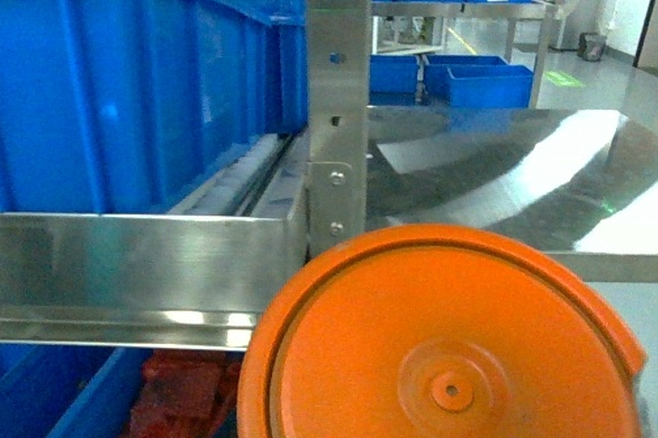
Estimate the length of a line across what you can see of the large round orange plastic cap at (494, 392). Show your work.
True span ≈ 4.9 cm
Edges: (240, 392), (633, 392)
Apparent span = 633 − 240 = 393 px
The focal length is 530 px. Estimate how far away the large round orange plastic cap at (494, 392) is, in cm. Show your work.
Distance = focal length × true span / apparent span = 530 × 4.9 / 393 = 6.6 cm
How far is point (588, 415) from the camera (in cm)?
6.4
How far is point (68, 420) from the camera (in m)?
0.739
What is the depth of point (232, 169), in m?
0.543
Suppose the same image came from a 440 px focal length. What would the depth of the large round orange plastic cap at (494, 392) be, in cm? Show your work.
Distance = focal length × true span / apparent span = 440 × 4.9 / 393 = 5.5 cm
